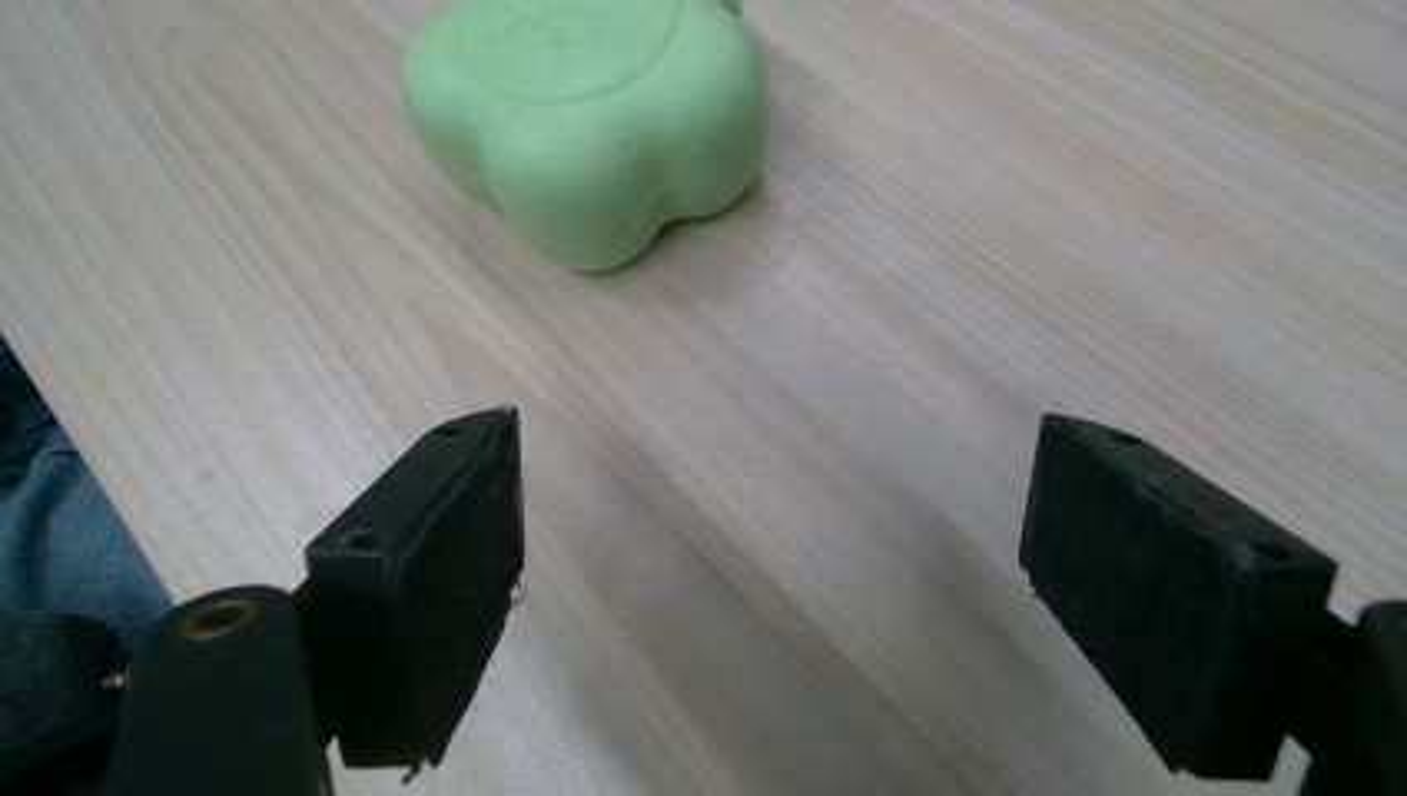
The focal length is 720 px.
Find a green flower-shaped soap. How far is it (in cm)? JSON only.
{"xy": [589, 101], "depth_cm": 11.4}
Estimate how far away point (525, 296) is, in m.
0.145
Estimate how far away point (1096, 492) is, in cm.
8.0
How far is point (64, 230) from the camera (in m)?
0.163
